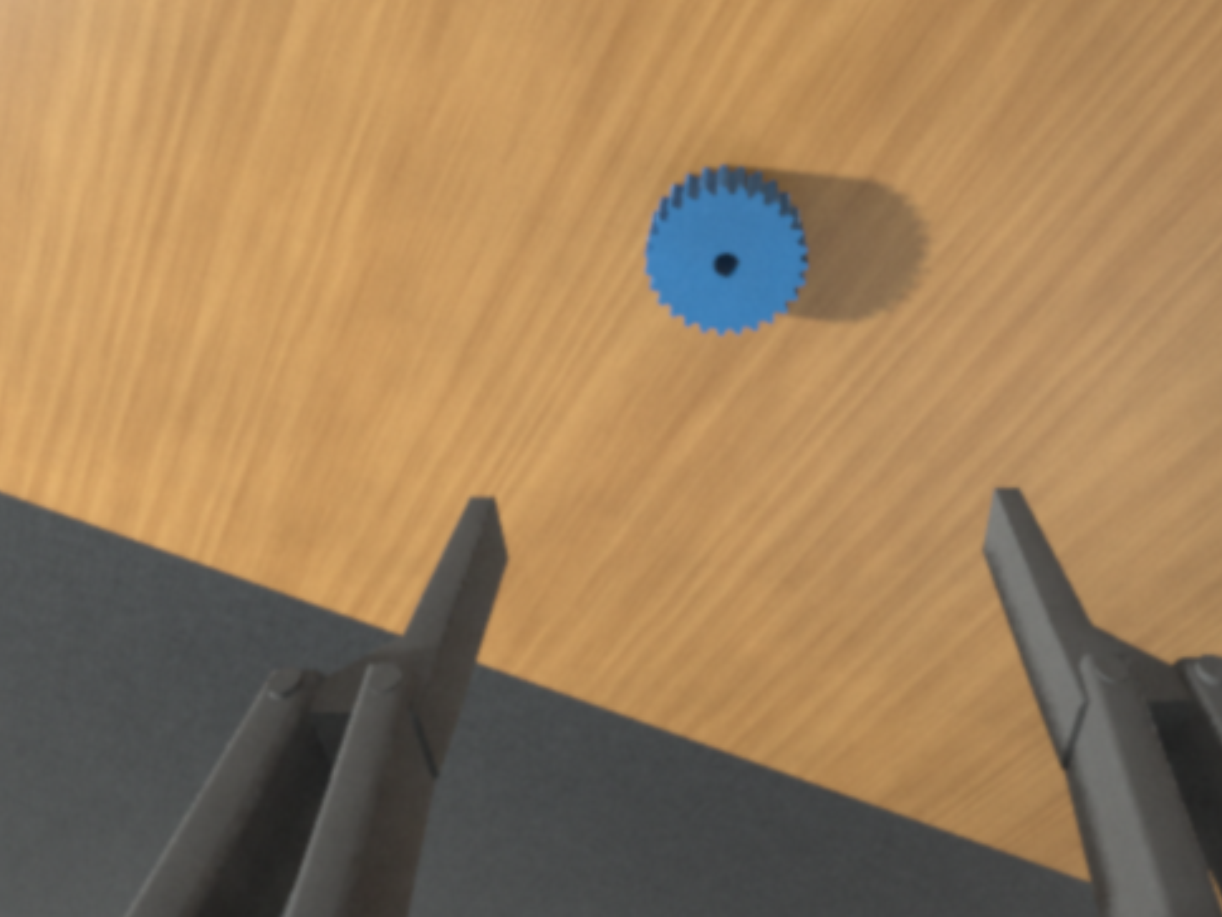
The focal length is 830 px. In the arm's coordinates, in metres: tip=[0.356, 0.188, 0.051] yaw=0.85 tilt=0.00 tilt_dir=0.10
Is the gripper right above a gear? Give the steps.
Gear: pixel (718, 228)
Spot straight below the gripper: (738, 243)
Gap right in the picture ~ -0.005 m
Gap up in the picture ~ 0.014 m
Picture right, in the arm's axes = (cos(yaw), sin(yaw)) = (cos(0.85), sin(0.85)) = (0.660, 0.751)
Picture up, in the arm's axes = (-sin(yaw), cos(yaw)) = (-0.751, 0.660)
Move = gap right * picture right + gap up * picture up = -0.005 * (0.660, 0.751) + 0.014 * (-0.751, 0.660) = (-0.014, 0.005) m
Target = tip + move = (0.356, 0.188) + (-0.014, 0.005) = (0.342, 0.193) m
Distance to move = sqrt((-0.014)**2 + 0.005**2) = 0.015 m
Lined up (within 0.02 m)? 0.015 < 0.02, so yes
